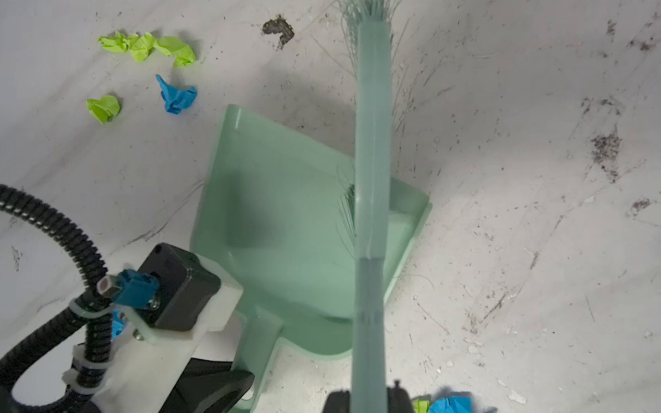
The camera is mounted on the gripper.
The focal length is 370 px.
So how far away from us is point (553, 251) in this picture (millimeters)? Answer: 220
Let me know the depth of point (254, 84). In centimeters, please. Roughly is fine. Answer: 32
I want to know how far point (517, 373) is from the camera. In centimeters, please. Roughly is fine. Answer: 23
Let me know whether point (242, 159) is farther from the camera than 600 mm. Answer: No.
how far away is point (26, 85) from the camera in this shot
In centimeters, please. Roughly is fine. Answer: 46
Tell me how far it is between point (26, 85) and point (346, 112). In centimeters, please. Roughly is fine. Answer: 41
